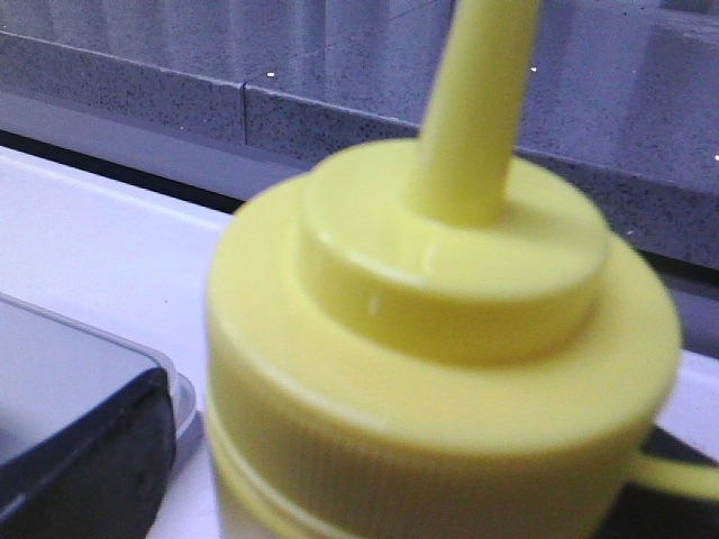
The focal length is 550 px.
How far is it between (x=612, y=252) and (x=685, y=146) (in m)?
0.290

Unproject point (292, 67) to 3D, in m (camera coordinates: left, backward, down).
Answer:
(0.043, -0.376, -0.128)

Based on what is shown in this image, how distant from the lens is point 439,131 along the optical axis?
0.199ft

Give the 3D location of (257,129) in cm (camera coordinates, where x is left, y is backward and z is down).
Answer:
(6.2, -34.9, -8.0)

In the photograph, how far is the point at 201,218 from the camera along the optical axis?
392 mm

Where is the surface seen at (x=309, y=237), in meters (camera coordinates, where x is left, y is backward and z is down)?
(0.005, -0.060, -0.002)

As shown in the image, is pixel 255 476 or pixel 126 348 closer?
pixel 255 476

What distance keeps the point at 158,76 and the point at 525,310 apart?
0.355 m

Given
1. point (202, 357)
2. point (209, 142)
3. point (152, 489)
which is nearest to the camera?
point (152, 489)

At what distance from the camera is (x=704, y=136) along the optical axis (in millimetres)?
329

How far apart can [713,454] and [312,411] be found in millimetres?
274

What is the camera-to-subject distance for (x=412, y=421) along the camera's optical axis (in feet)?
0.166

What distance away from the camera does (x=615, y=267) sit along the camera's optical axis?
0.069m

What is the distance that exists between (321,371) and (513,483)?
0.067 ft

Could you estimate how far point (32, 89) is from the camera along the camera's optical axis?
409mm

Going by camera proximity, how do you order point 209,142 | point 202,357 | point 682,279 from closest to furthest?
point 202,357 < point 682,279 < point 209,142

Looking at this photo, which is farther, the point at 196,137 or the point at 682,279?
the point at 196,137

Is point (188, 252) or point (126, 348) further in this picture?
point (188, 252)

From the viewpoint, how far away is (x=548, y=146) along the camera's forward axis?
0.297 m

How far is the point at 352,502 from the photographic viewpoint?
56 mm

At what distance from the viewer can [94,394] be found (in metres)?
0.209

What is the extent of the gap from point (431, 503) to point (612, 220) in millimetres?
271

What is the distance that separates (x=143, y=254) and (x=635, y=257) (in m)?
0.327
